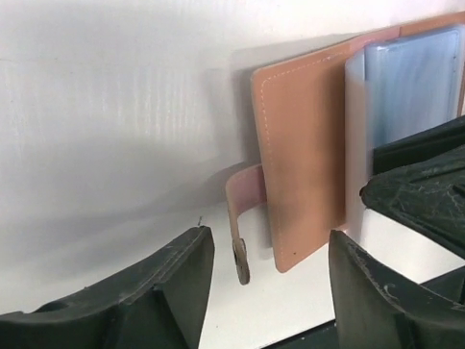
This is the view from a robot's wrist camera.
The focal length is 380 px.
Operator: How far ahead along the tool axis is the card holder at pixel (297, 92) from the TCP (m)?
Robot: 0.058
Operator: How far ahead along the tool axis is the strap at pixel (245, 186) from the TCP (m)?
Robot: 0.031
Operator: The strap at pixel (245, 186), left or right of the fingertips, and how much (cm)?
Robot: 1.2 left
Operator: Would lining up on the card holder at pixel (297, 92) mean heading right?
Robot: Yes
